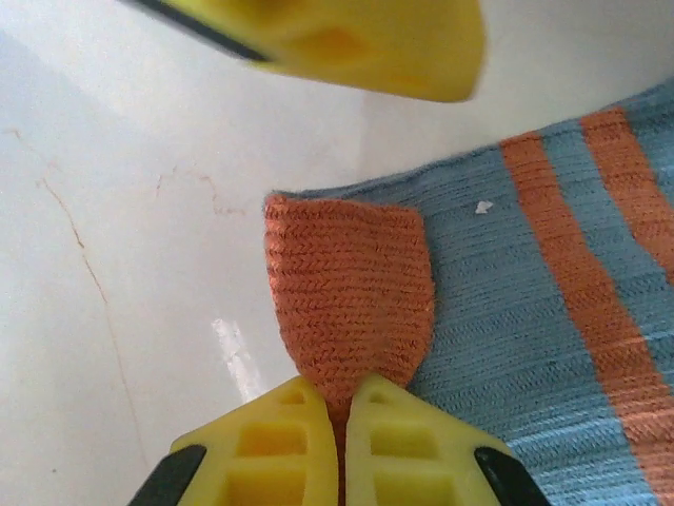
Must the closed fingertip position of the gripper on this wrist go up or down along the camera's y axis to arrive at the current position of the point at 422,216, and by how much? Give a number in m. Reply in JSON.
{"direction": "up", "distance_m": 0.043}

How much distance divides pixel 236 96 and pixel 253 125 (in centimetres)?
1.5

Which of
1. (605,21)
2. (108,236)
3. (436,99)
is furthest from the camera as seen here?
(108,236)

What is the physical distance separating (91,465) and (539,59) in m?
0.174

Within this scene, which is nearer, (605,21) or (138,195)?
(605,21)

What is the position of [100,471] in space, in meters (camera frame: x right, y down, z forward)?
(-0.068, 0.064, 0.119)

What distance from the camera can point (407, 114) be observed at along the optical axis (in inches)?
4.81

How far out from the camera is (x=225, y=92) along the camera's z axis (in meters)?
0.144

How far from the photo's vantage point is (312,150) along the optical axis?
0.128 meters

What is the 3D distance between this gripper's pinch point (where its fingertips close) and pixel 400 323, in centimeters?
2.2

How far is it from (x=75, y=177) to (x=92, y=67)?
0.049m

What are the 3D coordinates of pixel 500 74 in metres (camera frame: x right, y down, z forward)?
(0.047, -0.051, 0.117)

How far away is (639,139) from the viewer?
95 mm

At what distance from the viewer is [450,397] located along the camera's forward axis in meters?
0.093

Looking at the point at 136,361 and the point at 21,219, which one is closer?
the point at 136,361

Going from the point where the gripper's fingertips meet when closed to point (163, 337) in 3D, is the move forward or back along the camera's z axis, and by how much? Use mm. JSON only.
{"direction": "forward", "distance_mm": 31}

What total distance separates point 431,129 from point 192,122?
0.271ft

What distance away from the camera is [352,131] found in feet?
0.413

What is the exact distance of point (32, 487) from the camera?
0.124 metres

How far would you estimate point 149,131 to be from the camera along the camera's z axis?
14.9 centimetres

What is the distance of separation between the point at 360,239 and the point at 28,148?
0.153 metres

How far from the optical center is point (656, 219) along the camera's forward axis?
0.292 ft

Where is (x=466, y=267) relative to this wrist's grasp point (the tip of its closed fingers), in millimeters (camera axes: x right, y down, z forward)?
(30, -30, 6)

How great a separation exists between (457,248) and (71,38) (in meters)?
0.185

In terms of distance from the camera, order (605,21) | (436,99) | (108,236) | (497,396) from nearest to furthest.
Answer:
(436,99)
(497,396)
(605,21)
(108,236)

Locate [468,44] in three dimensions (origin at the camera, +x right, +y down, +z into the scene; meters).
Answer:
(0.023, -0.036, 0.071)

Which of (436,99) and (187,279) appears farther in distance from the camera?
(187,279)
